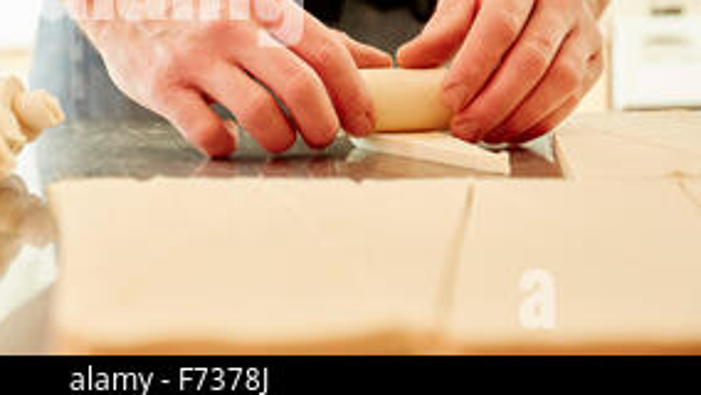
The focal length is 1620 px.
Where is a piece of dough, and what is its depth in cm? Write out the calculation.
Location: (253, 267)
Edges: (60, 272), (445, 257)
Size in the image = √((445 − 60)² + (272 − 257)²) = 385 px
Physical size ≈ 16.2 cm
Depth = focal length × physical size / size in the image = 1620 × 16.2 / 385 = 68.2 cm
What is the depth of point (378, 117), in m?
0.95
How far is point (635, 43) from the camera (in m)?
2.12
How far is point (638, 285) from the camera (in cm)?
66.9
